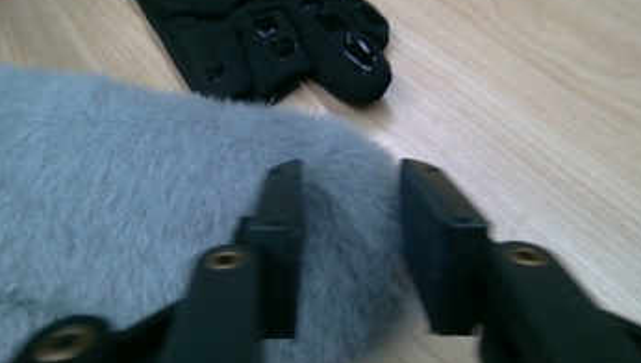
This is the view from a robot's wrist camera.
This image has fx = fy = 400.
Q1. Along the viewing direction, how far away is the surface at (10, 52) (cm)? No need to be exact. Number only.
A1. 23

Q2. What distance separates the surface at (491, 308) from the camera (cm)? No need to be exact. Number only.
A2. 7

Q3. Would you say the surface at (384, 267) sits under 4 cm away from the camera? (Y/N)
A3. N

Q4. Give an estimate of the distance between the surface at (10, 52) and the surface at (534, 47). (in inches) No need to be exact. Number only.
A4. 11

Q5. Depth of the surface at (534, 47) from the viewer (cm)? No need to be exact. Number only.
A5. 18

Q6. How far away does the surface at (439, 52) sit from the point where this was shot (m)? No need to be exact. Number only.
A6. 0.19

